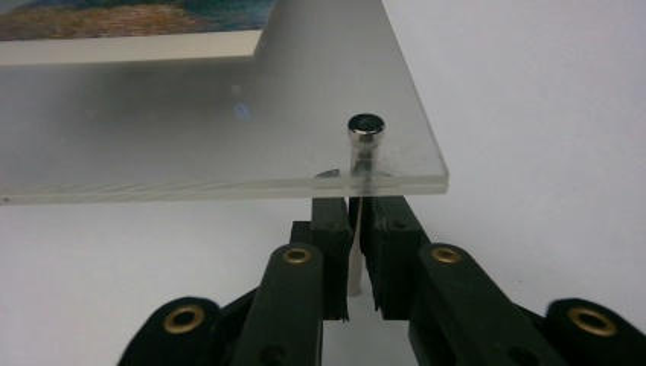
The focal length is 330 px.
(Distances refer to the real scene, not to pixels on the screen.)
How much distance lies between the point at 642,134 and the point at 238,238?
18.7 centimetres

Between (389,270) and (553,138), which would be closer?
(389,270)

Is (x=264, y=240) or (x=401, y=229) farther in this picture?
(x=264, y=240)

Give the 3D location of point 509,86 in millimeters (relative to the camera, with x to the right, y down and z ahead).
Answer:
(100, -51, 176)

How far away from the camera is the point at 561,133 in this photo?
155mm

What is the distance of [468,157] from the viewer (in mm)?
150

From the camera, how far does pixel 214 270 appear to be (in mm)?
126

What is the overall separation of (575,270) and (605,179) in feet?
0.160

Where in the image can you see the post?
[354, 264]

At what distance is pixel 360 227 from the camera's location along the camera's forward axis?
0.287 feet

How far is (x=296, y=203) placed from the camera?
0.141m

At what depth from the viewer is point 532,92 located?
17.2 centimetres

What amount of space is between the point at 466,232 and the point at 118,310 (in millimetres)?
134

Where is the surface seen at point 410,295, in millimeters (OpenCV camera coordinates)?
(20, 25, 74)

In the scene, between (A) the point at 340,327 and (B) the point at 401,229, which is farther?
(A) the point at 340,327

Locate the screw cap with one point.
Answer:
(366, 128)

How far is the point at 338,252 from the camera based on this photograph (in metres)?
0.073

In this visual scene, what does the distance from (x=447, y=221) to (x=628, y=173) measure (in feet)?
0.273

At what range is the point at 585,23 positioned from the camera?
0.662 feet
